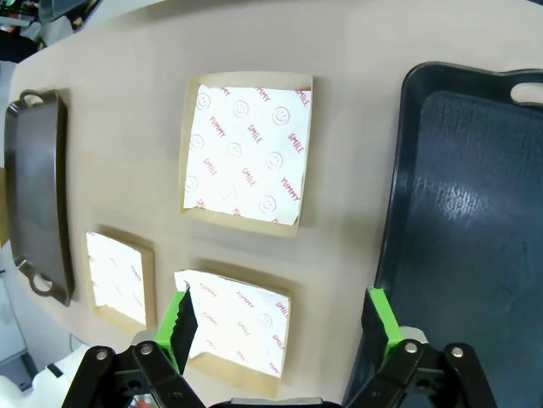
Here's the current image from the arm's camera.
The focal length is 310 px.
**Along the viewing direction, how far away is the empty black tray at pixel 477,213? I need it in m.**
0.233 m.

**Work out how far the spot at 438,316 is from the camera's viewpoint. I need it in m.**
0.257 m.

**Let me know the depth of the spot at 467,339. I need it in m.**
0.248 m.

